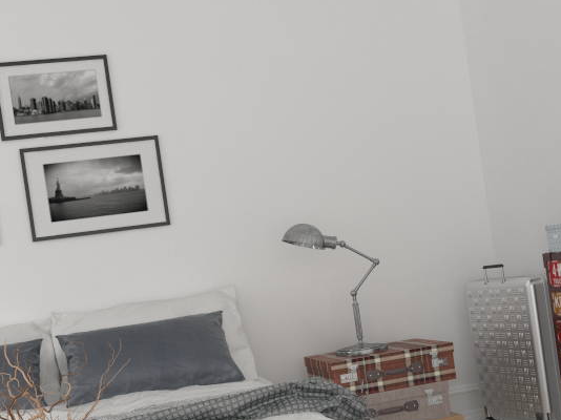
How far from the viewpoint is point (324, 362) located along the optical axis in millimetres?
4570

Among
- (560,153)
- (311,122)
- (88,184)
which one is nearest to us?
(560,153)

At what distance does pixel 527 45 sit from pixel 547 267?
1.23m

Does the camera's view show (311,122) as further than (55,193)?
Yes

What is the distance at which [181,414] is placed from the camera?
311cm

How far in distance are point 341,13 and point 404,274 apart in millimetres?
1536

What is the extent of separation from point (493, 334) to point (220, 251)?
5.06 feet

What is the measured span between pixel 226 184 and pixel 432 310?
1.40 meters

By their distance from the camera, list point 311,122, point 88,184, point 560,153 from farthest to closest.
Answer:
point 311,122
point 88,184
point 560,153

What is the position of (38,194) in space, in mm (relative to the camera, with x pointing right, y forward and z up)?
(-1262, 4910, 76)

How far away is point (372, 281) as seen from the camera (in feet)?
17.4

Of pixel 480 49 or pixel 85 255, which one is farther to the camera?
pixel 480 49

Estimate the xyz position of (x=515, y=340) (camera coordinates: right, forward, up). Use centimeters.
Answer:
(122, 476, -68)

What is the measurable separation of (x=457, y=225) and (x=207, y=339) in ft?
5.89

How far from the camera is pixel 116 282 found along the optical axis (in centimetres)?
496

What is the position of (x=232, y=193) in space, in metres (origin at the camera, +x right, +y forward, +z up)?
(-0.26, 5.16, 0.09)

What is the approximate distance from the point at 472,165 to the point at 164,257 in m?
1.89

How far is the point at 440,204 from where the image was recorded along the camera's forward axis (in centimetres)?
544

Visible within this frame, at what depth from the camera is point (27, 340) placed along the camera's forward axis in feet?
15.1

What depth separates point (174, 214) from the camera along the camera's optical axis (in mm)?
5070

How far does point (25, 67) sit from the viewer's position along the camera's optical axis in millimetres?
4961

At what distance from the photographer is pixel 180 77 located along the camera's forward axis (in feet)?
16.9

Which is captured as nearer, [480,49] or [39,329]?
[39,329]
